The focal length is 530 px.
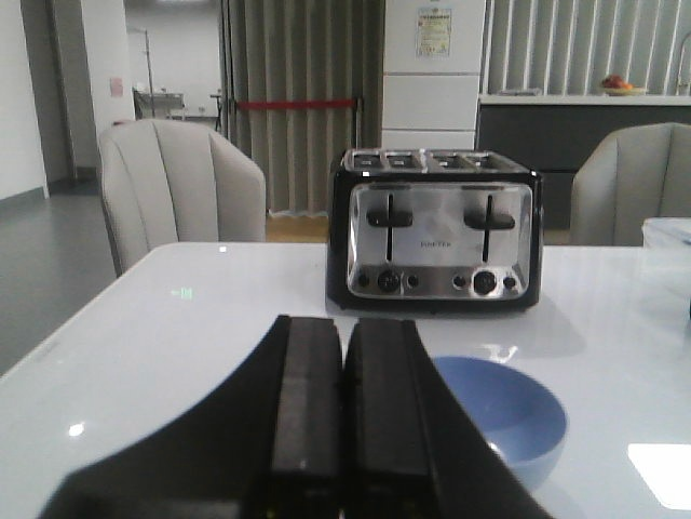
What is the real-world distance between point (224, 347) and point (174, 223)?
1.06 meters

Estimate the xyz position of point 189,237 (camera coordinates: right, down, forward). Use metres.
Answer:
(-0.470, 0.006, 1.590)

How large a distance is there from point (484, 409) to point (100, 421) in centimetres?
31.7

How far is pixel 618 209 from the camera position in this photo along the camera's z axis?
1.67 meters

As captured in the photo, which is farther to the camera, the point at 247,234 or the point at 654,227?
the point at 247,234

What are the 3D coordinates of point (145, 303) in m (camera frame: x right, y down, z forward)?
(-0.258, 0.087, 0.683)

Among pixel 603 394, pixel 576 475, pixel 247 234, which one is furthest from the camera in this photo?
pixel 247 234

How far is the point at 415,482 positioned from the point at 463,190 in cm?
56.5

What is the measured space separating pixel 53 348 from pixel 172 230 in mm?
1008

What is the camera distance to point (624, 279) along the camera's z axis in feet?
2.58

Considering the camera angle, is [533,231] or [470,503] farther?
[533,231]

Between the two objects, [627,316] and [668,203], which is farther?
[668,203]

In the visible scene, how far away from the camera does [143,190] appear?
4.849 feet

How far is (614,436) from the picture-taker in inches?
17.08

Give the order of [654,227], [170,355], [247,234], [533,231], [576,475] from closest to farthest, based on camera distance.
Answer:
[576,475] → [170,355] → [533,231] → [654,227] → [247,234]

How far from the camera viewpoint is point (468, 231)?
2.048 feet

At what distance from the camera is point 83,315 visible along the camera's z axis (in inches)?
25.54

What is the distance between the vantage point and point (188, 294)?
712 millimetres

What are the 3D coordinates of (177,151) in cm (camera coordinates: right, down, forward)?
(-49.3, -24.4, 155.3)

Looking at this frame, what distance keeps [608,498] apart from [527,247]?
12.36 inches

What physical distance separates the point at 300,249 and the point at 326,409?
0.83 m

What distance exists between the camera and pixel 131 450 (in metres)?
0.07

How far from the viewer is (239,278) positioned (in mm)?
772
